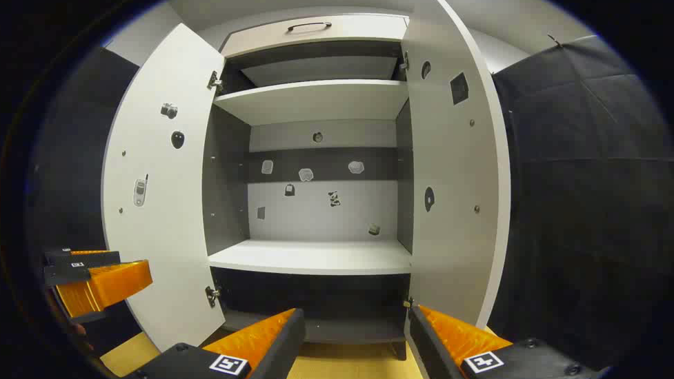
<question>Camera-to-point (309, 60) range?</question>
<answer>Roughly 21.9 inches.</answer>
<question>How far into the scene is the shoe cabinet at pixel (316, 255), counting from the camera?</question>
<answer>I'd say 19.6 inches.</answer>
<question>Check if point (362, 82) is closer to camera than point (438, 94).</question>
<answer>no</answer>
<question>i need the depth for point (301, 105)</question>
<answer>Somewhere near 22.8 inches.</answer>
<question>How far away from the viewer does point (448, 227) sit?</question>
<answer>Approximately 9.9 inches.</answer>
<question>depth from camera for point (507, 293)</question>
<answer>Approximately 26.9 inches.</answer>
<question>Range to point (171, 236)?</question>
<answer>I'd estimate 12.7 inches.</answer>
